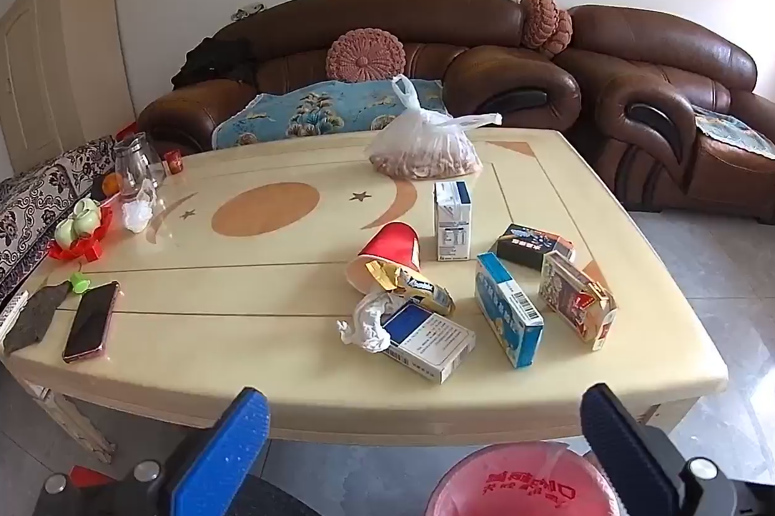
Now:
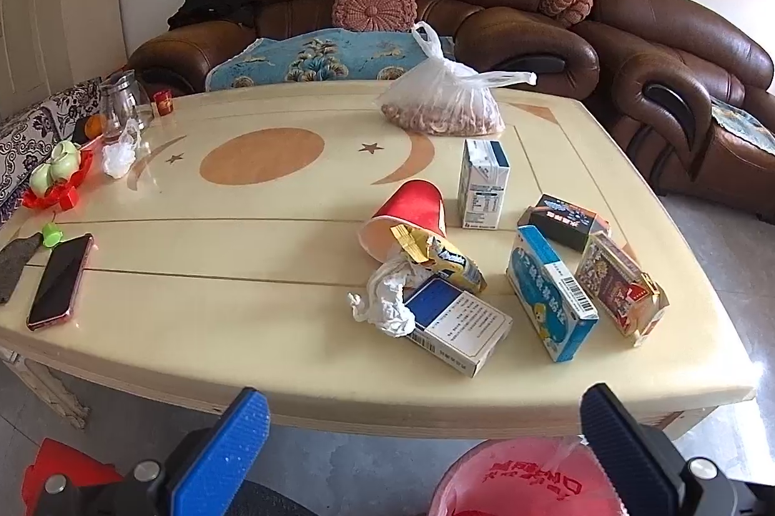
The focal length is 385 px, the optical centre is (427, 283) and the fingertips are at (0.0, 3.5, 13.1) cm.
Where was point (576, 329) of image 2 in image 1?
[525, 335]
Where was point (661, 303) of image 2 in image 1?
[609, 307]
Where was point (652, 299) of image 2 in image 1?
[601, 304]
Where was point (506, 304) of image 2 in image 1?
[474, 322]
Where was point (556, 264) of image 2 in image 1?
[508, 282]
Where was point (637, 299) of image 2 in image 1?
[586, 306]
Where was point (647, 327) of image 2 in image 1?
[601, 331]
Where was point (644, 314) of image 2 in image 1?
[599, 319]
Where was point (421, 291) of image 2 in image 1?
[396, 315]
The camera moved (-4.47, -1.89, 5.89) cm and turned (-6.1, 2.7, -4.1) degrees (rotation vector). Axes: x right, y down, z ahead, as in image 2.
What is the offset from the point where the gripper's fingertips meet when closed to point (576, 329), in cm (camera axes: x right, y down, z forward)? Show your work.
Match in image 1: (525, 335)
Lens distortion: too large to triangulate
Estimated depth ~ 27.9 cm
Right of the camera ~ 11.5 cm
Down from the camera ~ 3.5 cm
From the fingertips = (right, down, depth) - fingertips = (11.5, 3.5, 27.9) - (0.0, 3.5, 13.1) = (11.5, 0.0, 14.8) cm
Is that point where the fingertips would close? no
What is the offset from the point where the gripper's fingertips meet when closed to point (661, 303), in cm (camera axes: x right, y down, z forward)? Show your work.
Match in image 1: (609, 307)
Lens distortion: too large to triangulate
Estimated depth ~ 29.1 cm
Right of the camera ~ 20.4 cm
Down from the camera ~ 1.8 cm
From the fingertips = (right, down, depth) - fingertips = (20.4, 1.8, 29.1) - (0.0, 3.5, 13.1) = (20.4, -1.7, 16.0) cm
Is that point where the fingertips would close? no
